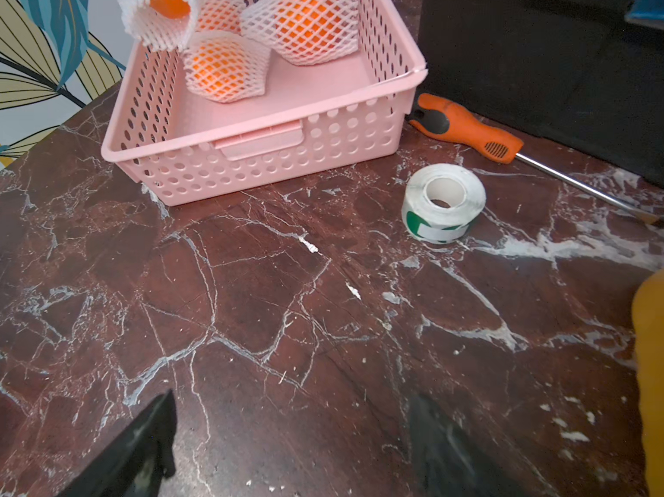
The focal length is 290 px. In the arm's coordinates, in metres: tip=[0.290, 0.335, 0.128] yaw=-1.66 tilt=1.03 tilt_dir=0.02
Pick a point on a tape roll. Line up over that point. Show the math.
Tape roll: at (442, 202)
Where the gripper would land: (320, 422)
Gap right in the image ≈ 0.103 m
Gap up in the image ≈ 0.139 m
Image right, in the arm's axes = (cos(yaw), sin(yaw)) = (cos(-1.66), sin(-1.66)) = (-0.089, -0.996)
Image up, in the arm's axes = (-sin(yaw), cos(yaw)) = (0.996, -0.089)
Move = gap right · image right + gap up · image up = 0.103 · (-0.089, -0.996) + 0.139 · (0.996, -0.089) = (0.129, -0.115) m
Goal = tip + move = (0.290, 0.335) + (0.129, -0.115) = (0.419, 0.220) m
Length of the move = √(0.129² + (-0.115)²) = 0.173 m
Lined up already (within 0.02 m)? 0.173 ≥ 0.02, so no
